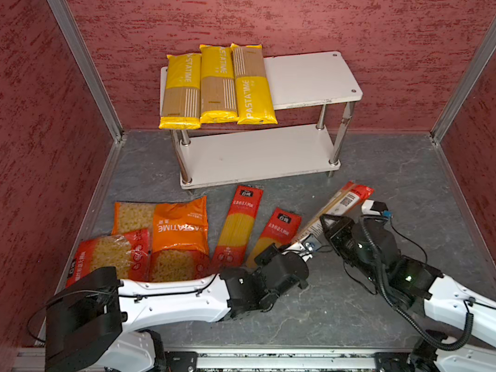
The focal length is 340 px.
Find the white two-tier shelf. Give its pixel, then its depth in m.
(323, 79), 0.871 m
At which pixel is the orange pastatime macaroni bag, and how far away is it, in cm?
(182, 221), 93.1 cm
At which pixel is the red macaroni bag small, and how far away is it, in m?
(128, 253), 0.865 m
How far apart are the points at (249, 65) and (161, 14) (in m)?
0.296
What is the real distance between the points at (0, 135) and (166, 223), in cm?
42.3
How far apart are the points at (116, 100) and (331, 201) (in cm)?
82.0
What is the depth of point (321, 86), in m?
0.852
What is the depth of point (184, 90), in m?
0.803
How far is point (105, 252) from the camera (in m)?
0.887
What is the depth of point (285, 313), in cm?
84.0
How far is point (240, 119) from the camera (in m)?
0.755
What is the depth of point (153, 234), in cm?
91.7
